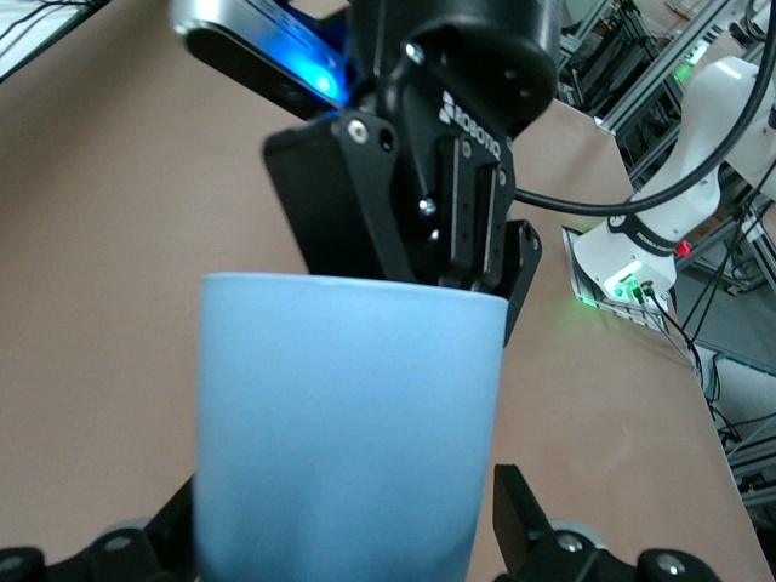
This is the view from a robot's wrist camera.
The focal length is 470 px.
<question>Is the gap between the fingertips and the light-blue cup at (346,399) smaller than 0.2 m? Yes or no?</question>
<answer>Yes</answer>
